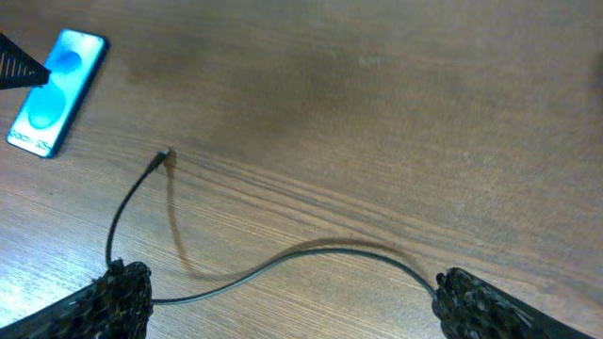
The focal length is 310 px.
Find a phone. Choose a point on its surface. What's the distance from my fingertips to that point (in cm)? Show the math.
Where the fingertips would meet: at (298, 280), depth ≈ 9.5 cm
Phone: at (53, 100), depth ≈ 36.1 cm
Ahead = object depth - fingertip depth = 36.1 - 9.5 = 26.6 cm
Right of the fingertips ≈ -29.3 cm
Down from the fingertips ≈ -11.6 cm
Straight-line distance = √(ahead² + right² + down²) = √(26.6² + (-29.3)² + (-11.6)²) = 41.2 cm
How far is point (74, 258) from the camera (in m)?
0.318
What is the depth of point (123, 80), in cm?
36.0
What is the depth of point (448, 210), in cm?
25.9
